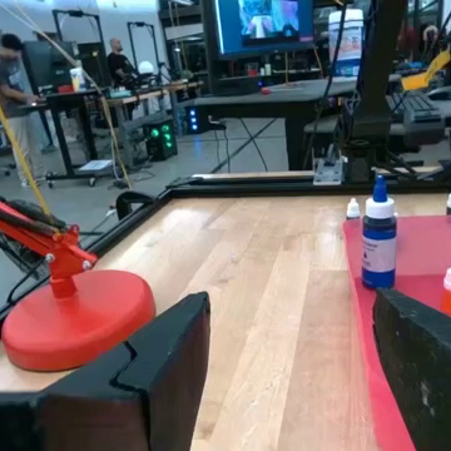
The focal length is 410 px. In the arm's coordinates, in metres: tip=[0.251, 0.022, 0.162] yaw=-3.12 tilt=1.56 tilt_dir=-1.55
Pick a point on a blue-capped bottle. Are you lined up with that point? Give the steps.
Blue-capped bottle: at (380, 238)
Where the gripper would land if lowered straight down: below the image
Error right in the image: about 0.110 m
Error up in the image: about 0.289 m
Image right, in the arm's axes = (cos(yaw), sin(yaw)) = (cos(-3.12), sin(-3.12)) = (-1.000, -0.022)
Image up, in the arm's axes = (-sin(yaw), cos(yaw)) = (0.022, -1.000)
Move = error right * image right + error up * image up = 0.110 * (-1.000, -0.022) + 0.289 * (0.022, -1.000) = (-0.104, -0.291) m
Goal = tip + move = (0.251, 0.022) + (-0.104, -0.291) = (0.147, -0.269) m
Length of the move = sqrt((-0.104)^2 + (-0.291)^2) = 0.309 m
Lined up (within 0.02 m)? 0.309 >= 0.02, so no
